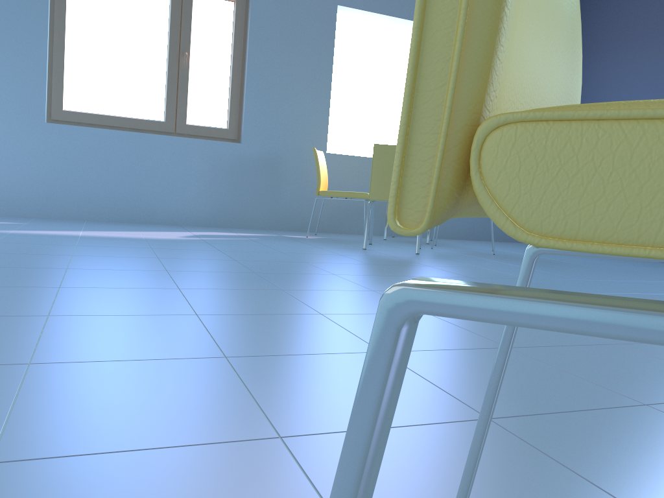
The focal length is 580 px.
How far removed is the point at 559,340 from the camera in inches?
61.1

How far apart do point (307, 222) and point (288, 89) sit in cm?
115

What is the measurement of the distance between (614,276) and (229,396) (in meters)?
2.99

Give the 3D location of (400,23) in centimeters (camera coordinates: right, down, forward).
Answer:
(64, -210, 535)

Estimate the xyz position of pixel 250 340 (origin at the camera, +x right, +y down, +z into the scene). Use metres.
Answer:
(-0.18, 0.21, 1.31)

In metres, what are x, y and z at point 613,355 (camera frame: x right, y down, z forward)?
(0.70, 0.26, 1.42)

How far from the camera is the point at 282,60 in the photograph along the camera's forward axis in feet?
15.9

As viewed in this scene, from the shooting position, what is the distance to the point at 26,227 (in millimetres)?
3521

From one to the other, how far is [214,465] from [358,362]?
0.53m

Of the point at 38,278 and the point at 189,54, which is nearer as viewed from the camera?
the point at 38,278

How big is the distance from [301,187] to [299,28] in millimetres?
1337

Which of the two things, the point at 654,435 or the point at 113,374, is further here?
the point at 113,374

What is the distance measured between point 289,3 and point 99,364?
14.4ft

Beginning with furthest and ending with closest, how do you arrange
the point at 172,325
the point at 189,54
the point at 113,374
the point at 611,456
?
the point at 189,54, the point at 172,325, the point at 113,374, the point at 611,456

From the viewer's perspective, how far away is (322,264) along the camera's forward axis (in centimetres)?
281

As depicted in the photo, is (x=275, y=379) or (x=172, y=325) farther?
(x=172, y=325)

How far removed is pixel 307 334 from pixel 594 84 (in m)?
5.09

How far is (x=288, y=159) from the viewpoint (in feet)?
16.3

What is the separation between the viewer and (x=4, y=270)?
6.43ft

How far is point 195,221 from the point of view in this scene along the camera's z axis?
4734mm

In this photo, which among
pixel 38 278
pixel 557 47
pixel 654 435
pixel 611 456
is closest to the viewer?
pixel 557 47

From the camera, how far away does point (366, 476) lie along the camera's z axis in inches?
7.9

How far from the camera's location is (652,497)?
71cm
